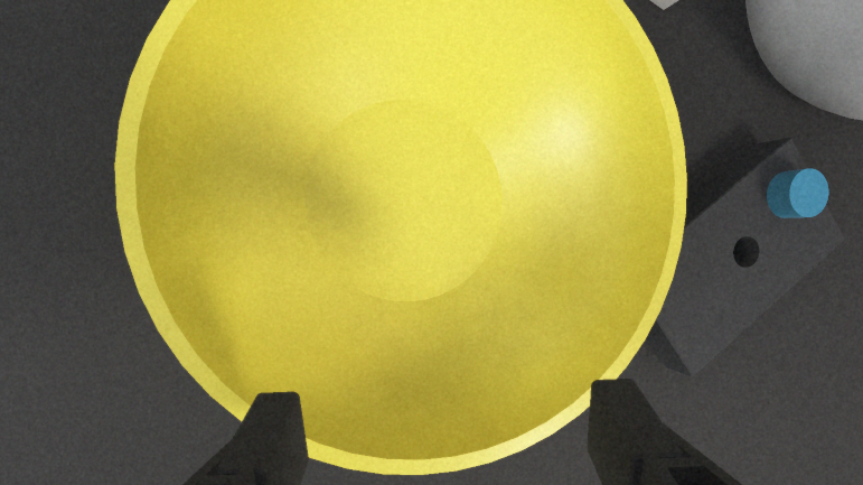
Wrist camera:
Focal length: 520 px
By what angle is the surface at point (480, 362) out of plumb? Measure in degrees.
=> about 48°
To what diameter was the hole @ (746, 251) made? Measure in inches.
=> about 0.5 inches
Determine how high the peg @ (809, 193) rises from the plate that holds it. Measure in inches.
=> about 0.4 inches
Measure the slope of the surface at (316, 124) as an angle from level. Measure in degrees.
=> about 32°
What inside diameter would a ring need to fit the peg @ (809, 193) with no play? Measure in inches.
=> about 0.7 inches
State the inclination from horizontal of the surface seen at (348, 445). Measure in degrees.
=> about 82°
